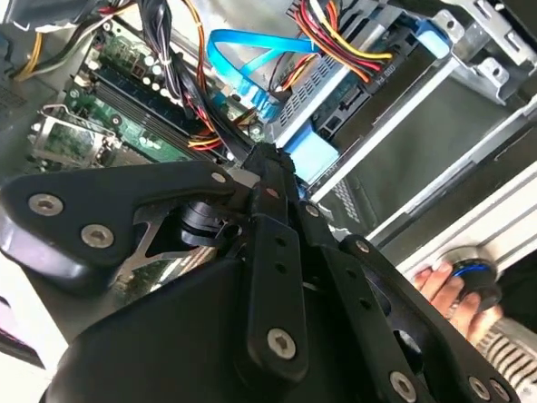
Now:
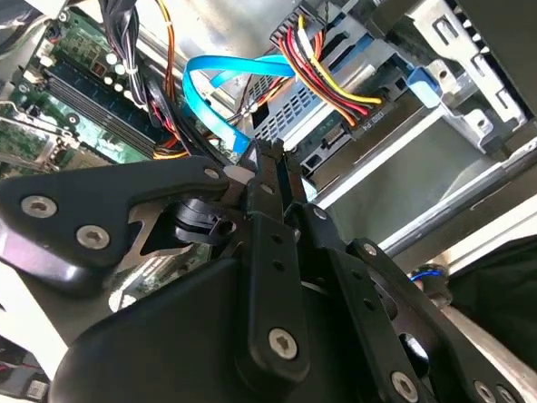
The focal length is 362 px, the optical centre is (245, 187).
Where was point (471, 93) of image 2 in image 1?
[482, 45]
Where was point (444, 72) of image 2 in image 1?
[451, 22]
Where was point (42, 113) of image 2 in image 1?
[89, 116]
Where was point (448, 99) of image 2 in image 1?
[461, 53]
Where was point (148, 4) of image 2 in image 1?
[179, 9]
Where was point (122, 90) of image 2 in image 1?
[158, 89]
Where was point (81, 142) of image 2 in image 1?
[123, 142]
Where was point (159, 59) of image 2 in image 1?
[192, 60]
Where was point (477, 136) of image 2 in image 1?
[494, 86]
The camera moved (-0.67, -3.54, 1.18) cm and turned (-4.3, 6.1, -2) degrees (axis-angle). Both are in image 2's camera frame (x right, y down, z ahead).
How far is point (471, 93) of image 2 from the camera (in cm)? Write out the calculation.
In image 1: (482, 45)
Lens distortion: small
Without the rotation = (482, 45) rotated by (4.3, -6.1, 2) degrees = (442, 30)
Shift in y = 30 - 93 = -63 px
Pixels from centre = 30 - 187 = -157 px
Depth = (focal length * move down - pixels from centre * move ahead) / shift = (362 * (-3.54) - (-157) * 1.18) / (-63) = (-1281.48 - (-185.26)) / (-63) = -1096.22 / (-63) = 17.4 cm
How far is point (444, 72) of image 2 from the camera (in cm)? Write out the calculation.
In image 1: (451, 22)
Lens distortion: small
Without the rotation = (451, 22) rotated by (4.3, -6.1, 2) degrees = (415, 5)
Shift in y = 5 - 72 = -67 px
Pixels from centre = 5 - 187 = -182 px
Depth = (focal length * move down - pixels from centre * move ahead) / shift = (362 * (-3.54) - (-182) * 1.18) / (-67) = (-1281.48 - (-214.76)) / (-67) = -1066.72 / (-67) = 15.9 cm
